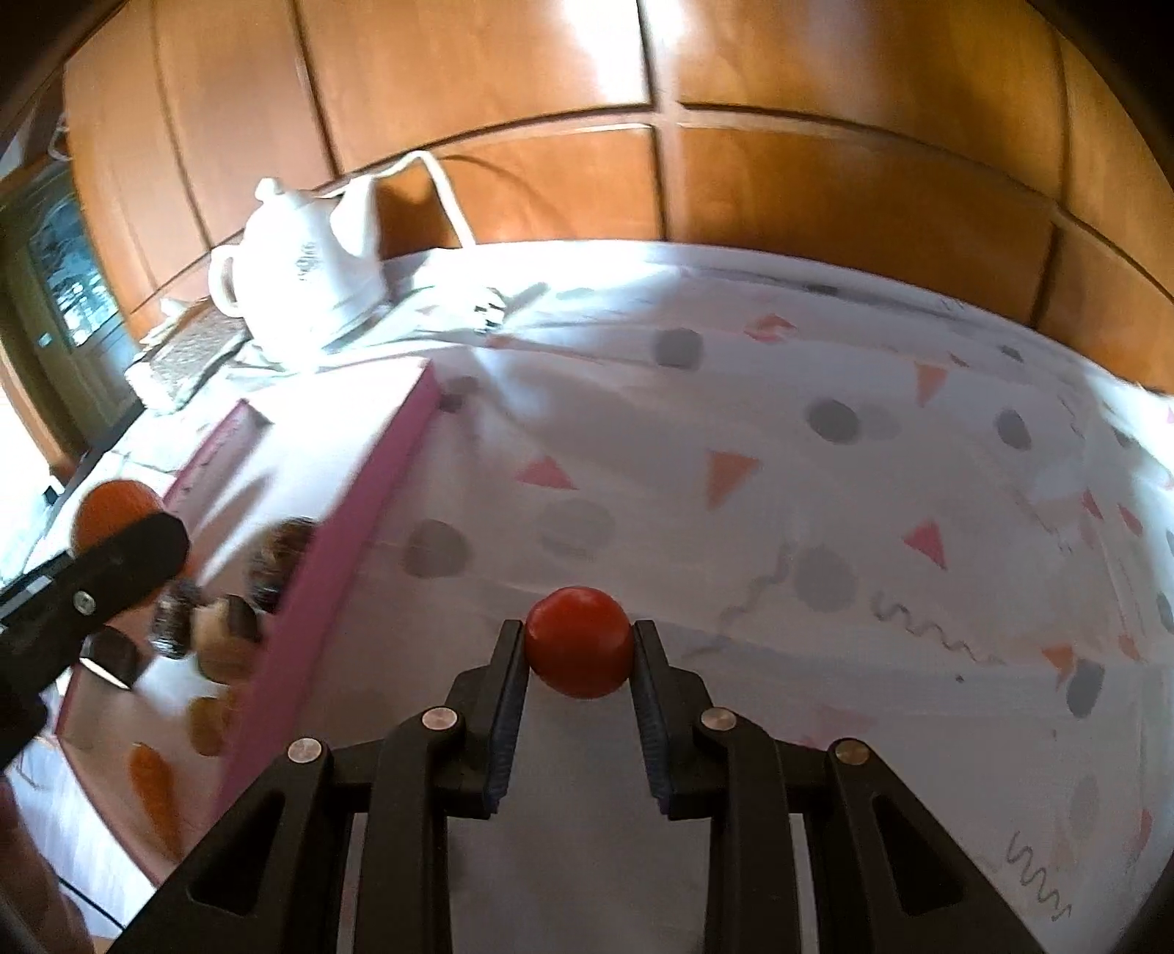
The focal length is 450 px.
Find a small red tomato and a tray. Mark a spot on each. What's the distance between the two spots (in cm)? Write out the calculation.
Small red tomato: pixel (579, 652), depth ≈ 10.9 cm
Tray: pixel (366, 505), depth ≈ 18.8 cm
Difference in the image plane ≈ 10.3 cm
Depth difference = 18.8 − 10.9 = 7.9 cm
Distance = √(difference in the image plane² + depth difference²) = √(10.3² + 7.9²) = 13.0 cm
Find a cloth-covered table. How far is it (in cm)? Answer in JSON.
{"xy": [843, 478], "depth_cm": 19.1}
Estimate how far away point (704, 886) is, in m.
0.094
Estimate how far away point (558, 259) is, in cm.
36.9
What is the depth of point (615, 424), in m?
0.227
